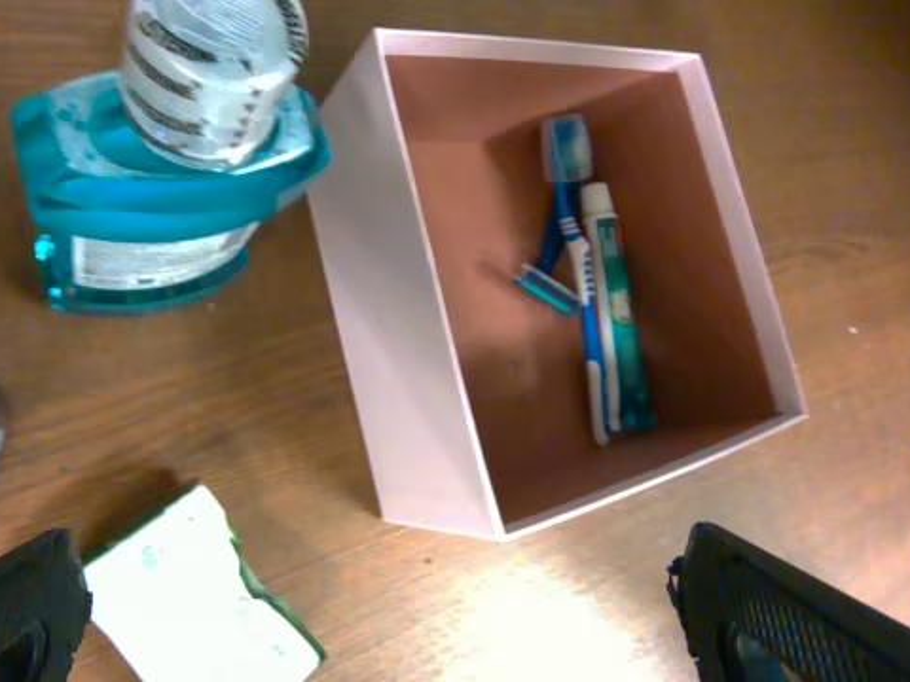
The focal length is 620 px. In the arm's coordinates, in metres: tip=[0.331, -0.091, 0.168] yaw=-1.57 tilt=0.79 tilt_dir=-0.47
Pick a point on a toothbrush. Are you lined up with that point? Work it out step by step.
Toothbrush: at (564, 131)
Going straight down, the gripper lands at: (212, 516)
Offset right in the image ~ 0.177 m
Offset up in the image ~ 0.208 m
Image right, in the arm's axes = (cos(yaw), sin(yaw)) = (cos(-1.57), sin(-1.57)) = (0.001, -1.000)
Image up, in the arm's axes = (-sin(yaw), cos(yaw)) = (1.000, 0.001)
Move = offset right * image right + offset up * image up = 0.177 * (0.001, -1.000) + 0.208 * (1.000, 0.001) = (0.208, -0.177) m
Goal = tip + move = (0.331, -0.091) + (0.208, -0.177) = (0.539, -0.268) m
Distance to move = sqrt(0.208**2 + (-0.177)**2) = 0.273 m
Lined up (within 0.02 m)? 0.273 >= 0.02, so no
